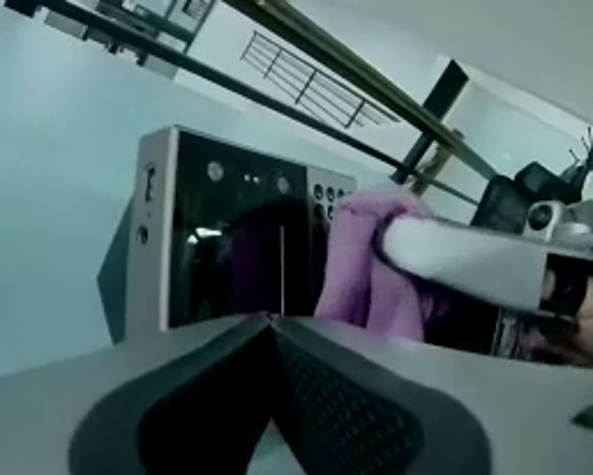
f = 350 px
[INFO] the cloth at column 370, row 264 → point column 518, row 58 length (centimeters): 476.2
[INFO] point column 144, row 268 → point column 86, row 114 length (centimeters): 27.6
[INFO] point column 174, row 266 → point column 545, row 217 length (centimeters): 21.2
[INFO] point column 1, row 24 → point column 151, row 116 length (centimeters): 25.9
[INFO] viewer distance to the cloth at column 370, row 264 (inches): 6.5
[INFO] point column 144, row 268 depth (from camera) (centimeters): 14.1
